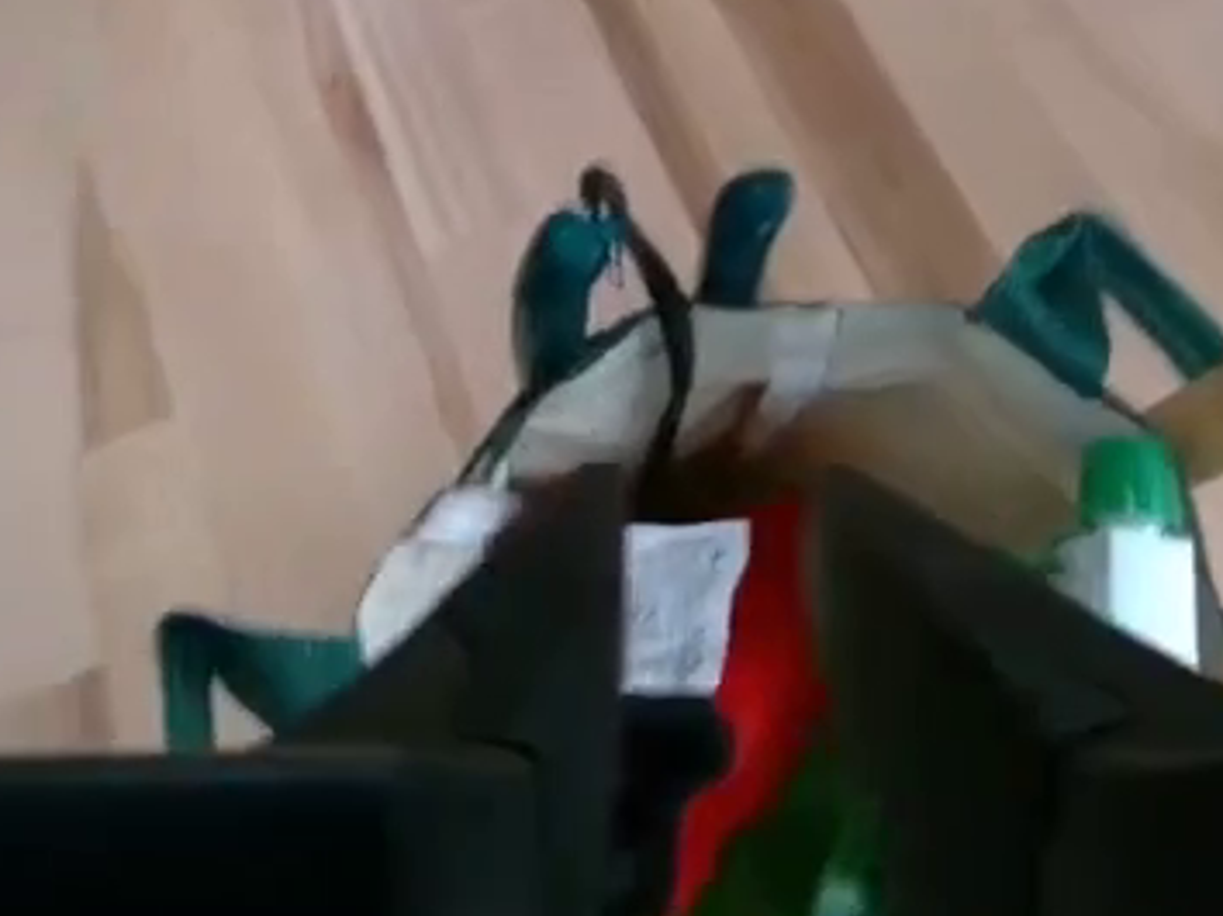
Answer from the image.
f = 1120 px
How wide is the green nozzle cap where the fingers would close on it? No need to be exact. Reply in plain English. Around 15 mm, I'd say.
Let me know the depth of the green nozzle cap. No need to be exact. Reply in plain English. Close to 181 mm.
